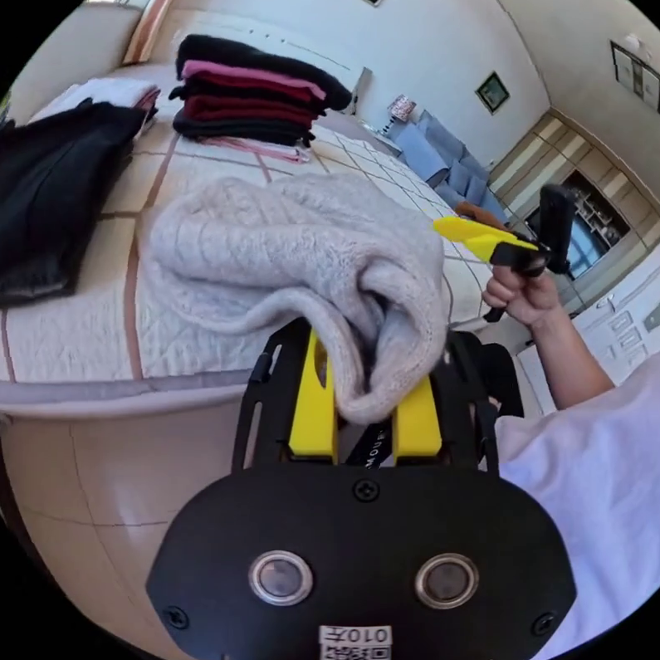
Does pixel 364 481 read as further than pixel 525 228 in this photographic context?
No

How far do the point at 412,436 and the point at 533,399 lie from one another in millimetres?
2702

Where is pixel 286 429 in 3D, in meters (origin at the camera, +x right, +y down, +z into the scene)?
(-0.014, 0.031, 0.070)

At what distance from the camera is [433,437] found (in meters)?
0.063

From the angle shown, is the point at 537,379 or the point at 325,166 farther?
the point at 537,379

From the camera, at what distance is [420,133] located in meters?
1.940

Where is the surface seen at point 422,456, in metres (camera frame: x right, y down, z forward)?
(0.027, 0.038, 0.061)

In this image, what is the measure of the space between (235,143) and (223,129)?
50mm

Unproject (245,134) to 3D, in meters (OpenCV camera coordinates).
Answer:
(-0.206, -0.432, 0.392)

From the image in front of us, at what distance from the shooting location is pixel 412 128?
196.1cm

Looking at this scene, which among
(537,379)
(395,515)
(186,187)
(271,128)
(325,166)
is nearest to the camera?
(395,515)

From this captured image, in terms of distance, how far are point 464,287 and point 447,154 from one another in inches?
123.57

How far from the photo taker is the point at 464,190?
274.1cm

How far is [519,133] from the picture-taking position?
228.2 centimetres

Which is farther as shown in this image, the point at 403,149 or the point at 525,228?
the point at 525,228

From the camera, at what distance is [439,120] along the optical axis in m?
2.114

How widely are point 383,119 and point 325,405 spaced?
3234mm

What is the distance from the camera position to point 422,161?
1931 mm

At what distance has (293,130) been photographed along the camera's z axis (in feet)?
1.394

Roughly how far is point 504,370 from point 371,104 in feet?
9.673

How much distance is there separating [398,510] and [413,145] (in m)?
3.001

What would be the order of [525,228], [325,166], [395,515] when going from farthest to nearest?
[525,228] → [325,166] → [395,515]

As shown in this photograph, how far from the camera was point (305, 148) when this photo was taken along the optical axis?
48.4cm
